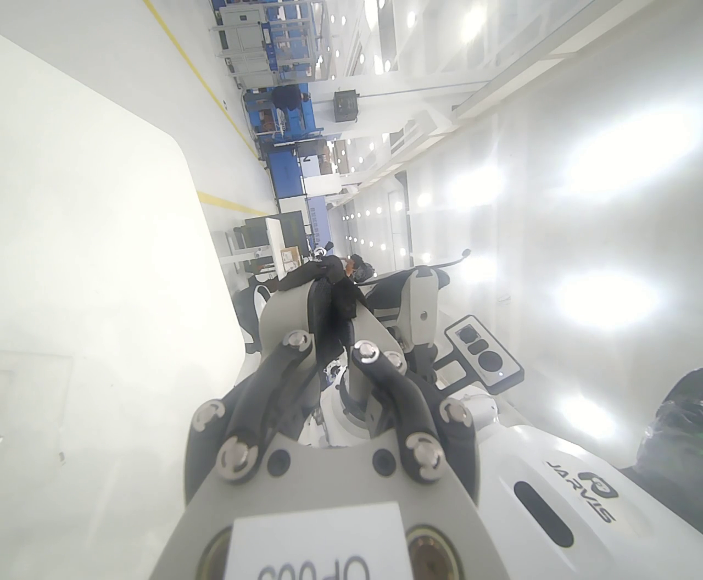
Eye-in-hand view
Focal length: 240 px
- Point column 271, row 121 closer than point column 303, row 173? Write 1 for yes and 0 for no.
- 1
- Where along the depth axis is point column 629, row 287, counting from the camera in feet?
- 10.0 ft
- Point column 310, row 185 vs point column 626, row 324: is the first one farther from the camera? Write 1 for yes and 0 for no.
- 1
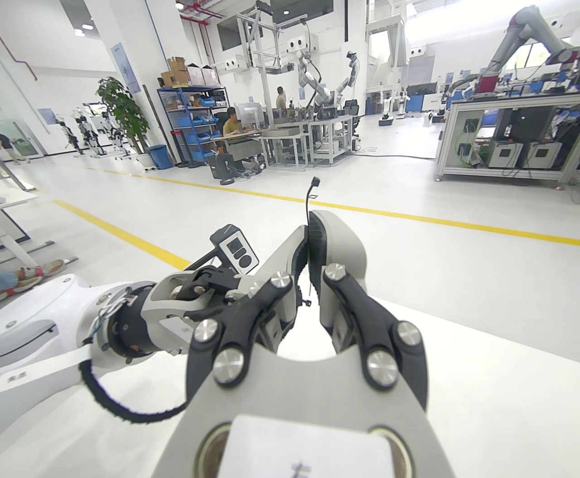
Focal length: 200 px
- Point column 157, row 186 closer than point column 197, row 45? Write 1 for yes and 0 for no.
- 1
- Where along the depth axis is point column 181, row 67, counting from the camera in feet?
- 12.7 ft
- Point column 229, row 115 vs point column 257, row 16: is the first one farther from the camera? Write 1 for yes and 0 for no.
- 1
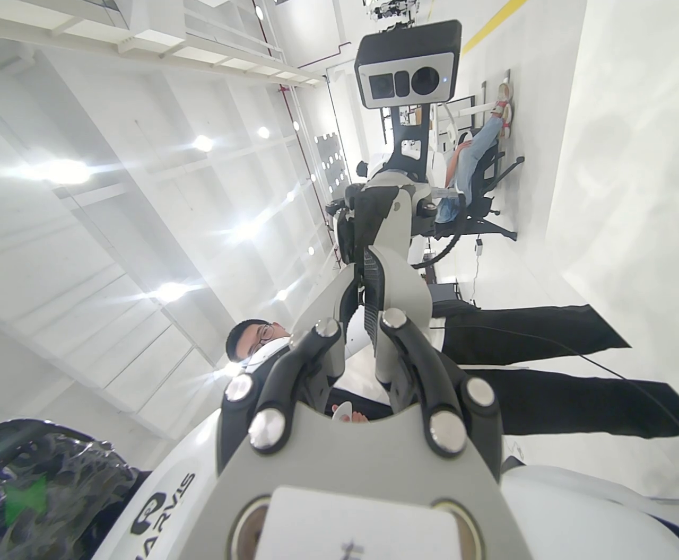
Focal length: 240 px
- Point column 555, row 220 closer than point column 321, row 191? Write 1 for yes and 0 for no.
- 1
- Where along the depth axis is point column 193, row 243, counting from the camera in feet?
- 13.7 ft
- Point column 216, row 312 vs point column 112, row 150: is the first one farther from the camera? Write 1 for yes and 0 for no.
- 1
